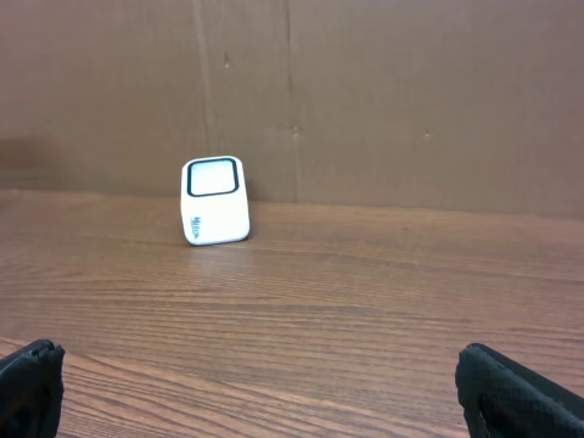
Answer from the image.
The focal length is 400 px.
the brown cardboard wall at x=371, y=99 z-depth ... 565 millimeters
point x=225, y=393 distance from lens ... 314 millimeters
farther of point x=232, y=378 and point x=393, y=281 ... point x=393, y=281
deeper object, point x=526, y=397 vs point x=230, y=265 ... point x=230, y=265
